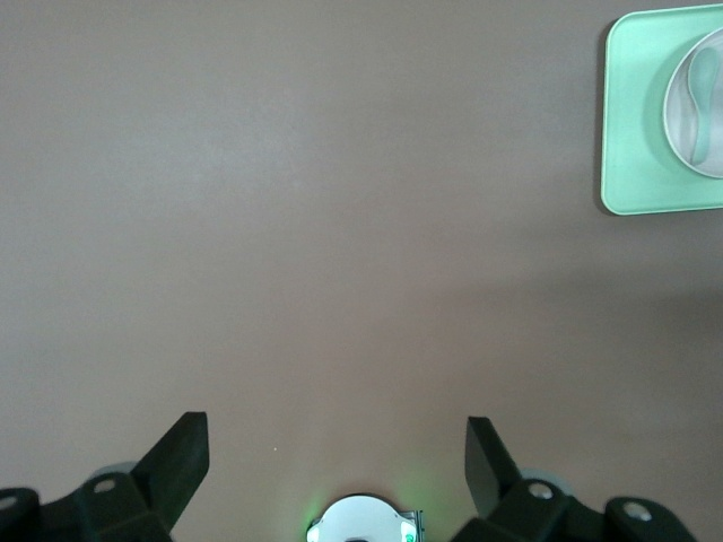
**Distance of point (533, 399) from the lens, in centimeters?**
69.7 cm, roughly.

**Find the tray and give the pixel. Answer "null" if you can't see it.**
(633, 136)

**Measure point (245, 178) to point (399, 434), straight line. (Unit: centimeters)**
Close to 46.9 cm.

